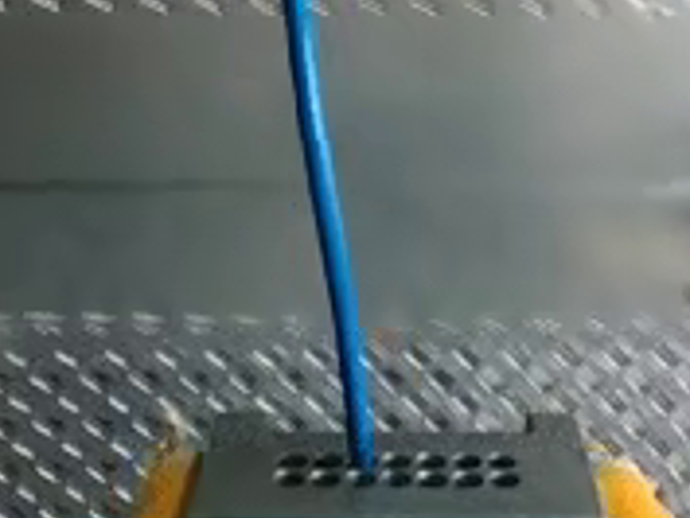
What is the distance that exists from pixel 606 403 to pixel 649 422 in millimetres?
20

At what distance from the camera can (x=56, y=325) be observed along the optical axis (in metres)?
0.470

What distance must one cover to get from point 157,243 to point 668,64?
0.676 feet

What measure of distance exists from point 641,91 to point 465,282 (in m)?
0.098

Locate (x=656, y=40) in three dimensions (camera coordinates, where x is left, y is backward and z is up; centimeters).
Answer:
(-11.6, -43.8, 8.1)

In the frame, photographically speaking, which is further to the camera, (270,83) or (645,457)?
(645,457)

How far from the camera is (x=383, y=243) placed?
459mm

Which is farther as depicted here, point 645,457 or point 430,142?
point 645,457

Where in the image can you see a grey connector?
(387, 488)

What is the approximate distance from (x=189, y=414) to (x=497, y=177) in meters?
0.157

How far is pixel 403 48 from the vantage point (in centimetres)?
44.1

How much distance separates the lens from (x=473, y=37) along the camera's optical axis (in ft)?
1.442

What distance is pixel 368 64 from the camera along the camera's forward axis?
443mm

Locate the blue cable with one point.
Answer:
(317, 122)

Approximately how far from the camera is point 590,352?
1.533 feet

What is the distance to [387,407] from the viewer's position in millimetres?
475

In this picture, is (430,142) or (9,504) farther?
(9,504)

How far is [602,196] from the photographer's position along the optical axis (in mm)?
452

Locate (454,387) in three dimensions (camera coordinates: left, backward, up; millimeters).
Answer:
(-44, -472, -52)
